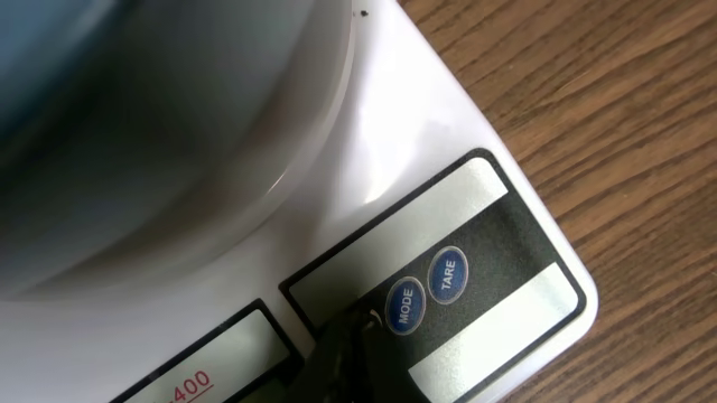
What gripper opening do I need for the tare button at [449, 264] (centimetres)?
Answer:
1.1 cm.
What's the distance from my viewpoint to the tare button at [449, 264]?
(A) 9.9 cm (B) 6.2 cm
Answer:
(A) 9.9 cm
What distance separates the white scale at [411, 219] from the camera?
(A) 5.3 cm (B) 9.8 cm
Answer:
(B) 9.8 cm
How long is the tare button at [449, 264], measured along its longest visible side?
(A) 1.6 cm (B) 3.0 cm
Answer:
(A) 1.6 cm
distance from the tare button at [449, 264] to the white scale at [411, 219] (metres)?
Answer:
0.016 m.
